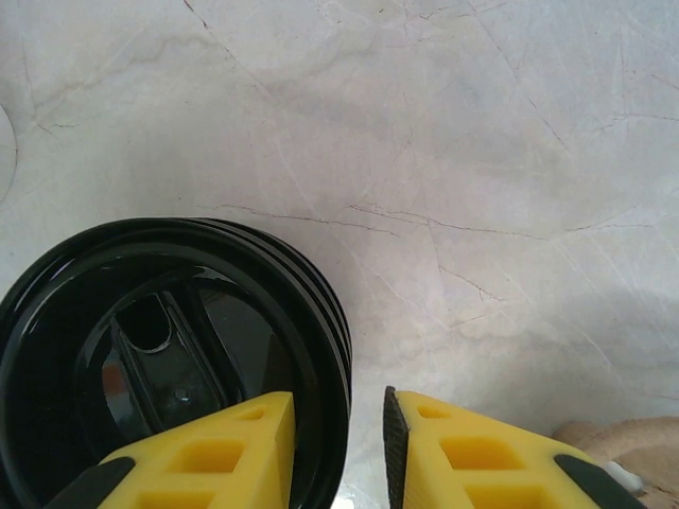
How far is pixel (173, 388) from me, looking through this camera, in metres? 0.118 metres
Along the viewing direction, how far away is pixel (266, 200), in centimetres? 15.2 centimetres
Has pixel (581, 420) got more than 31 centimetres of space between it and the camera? no
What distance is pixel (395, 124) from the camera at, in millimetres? 151 millimetres
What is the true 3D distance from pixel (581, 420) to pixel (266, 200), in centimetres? 14.8 centimetres
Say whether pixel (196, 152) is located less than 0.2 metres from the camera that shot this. yes
